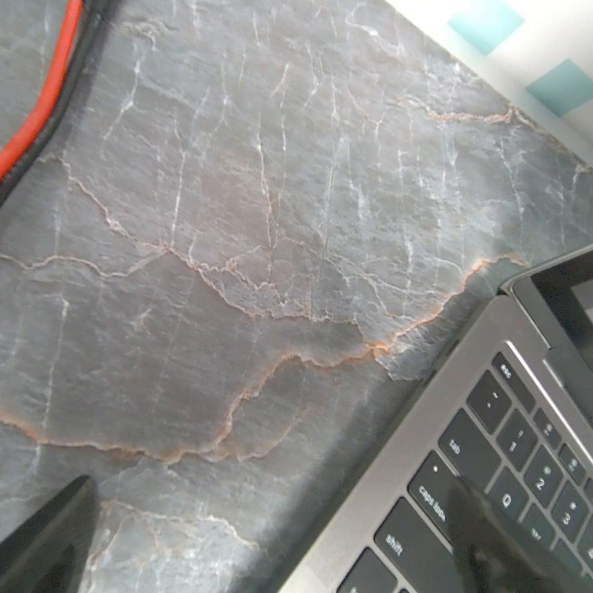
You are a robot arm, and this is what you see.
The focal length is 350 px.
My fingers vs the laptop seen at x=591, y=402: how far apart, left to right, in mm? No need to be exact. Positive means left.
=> -137
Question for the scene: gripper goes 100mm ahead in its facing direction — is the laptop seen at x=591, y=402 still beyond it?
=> Nope
